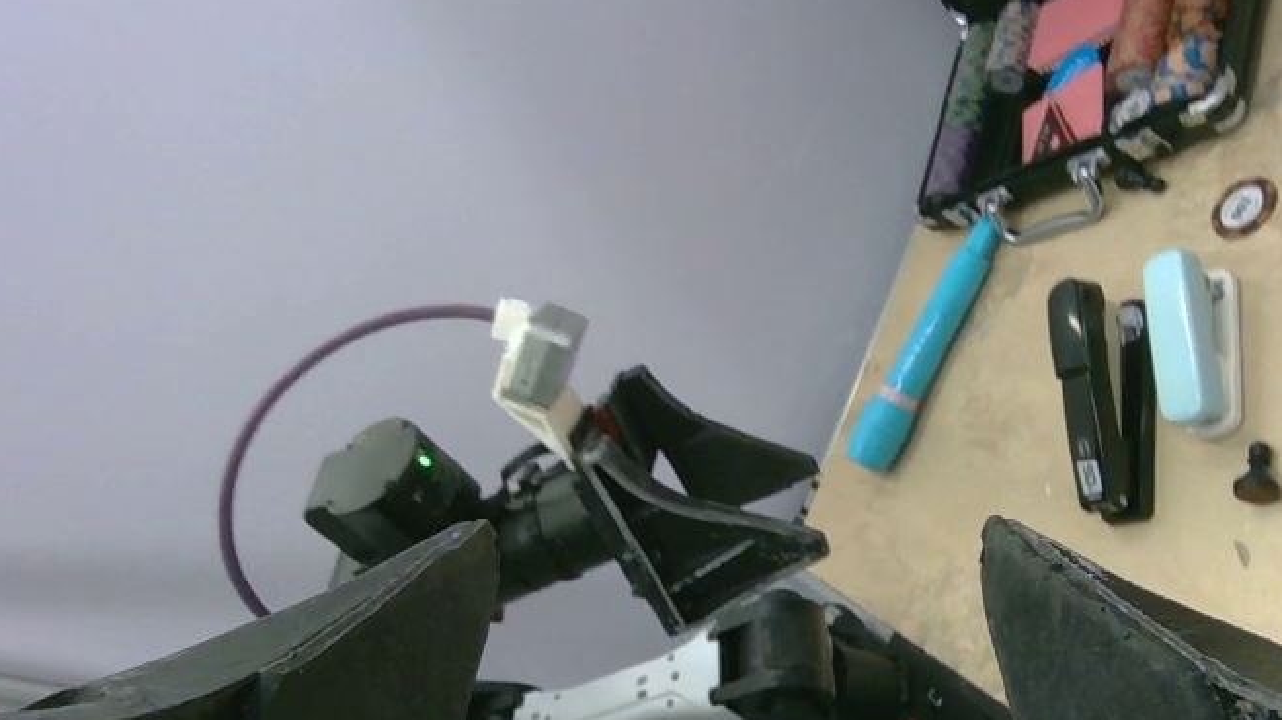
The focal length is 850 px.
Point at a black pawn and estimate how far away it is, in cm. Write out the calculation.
Position in the image: (1255, 488)
Opposite edges: (1257, 441), (1257, 504)
Apparent span = 504 − 441 = 63 px
Actual span ≈ 3.4 cm
Distance = focal length × actual span ÷ apparent span = 850 × 3.4 ÷ 63 = 45.9 cm
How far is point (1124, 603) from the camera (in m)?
0.102
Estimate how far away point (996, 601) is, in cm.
14.0
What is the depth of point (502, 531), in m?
0.441
